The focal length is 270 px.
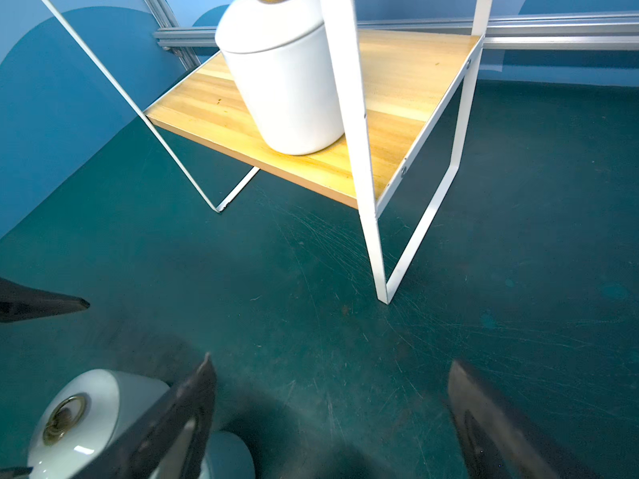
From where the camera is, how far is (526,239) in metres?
0.294

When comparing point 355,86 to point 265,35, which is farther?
point 265,35

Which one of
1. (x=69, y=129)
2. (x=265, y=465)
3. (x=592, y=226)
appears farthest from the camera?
(x=69, y=129)

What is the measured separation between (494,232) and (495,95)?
0.254m

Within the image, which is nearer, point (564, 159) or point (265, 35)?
point (265, 35)

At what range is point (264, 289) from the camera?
0.341 meters

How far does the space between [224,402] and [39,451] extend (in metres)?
0.134

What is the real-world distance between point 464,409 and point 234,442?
9.17 inches

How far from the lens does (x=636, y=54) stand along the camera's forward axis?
0.347 metres

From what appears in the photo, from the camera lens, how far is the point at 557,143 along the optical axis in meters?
0.348

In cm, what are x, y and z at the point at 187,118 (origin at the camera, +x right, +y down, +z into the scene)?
(-13.5, -11.6, 27.4)

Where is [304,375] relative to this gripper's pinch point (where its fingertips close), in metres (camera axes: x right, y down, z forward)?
(-0.017, 0.082, 0.182)

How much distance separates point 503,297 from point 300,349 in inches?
8.47

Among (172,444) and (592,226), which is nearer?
(172,444)

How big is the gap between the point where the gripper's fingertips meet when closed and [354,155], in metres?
0.093

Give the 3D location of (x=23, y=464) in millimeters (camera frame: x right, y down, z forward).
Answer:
(-315, 223, 302)

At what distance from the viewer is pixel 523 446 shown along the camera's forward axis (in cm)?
6.0

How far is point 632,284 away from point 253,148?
37.0 cm

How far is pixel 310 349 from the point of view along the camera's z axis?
0.956ft

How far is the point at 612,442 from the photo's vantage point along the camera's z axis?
0.204 meters

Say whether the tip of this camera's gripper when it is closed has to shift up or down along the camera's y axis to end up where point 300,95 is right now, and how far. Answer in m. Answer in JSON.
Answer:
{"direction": "up", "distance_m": 0.130}

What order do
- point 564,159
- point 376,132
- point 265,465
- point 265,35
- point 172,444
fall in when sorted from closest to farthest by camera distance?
point 172,444, point 265,35, point 376,132, point 265,465, point 564,159

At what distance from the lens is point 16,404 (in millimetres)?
339

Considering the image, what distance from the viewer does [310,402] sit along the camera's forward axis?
0.873ft

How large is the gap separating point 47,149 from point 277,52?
692 millimetres

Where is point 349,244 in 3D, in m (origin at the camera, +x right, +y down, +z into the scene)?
(0.039, 0.006, 0.345)

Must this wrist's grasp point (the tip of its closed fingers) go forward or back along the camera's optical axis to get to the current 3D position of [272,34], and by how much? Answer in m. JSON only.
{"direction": "forward", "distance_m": 0.044}
